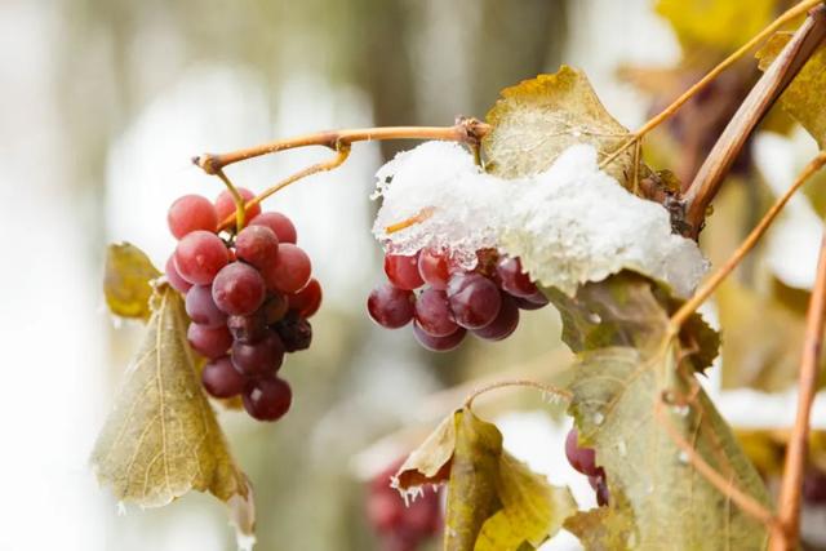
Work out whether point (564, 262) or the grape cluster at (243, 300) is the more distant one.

grape cluster at (243, 300)

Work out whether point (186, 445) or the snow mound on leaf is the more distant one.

point (186, 445)

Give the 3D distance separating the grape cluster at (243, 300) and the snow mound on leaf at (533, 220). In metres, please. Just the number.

0.095

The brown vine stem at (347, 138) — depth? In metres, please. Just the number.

0.404

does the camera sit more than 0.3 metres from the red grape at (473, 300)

Yes

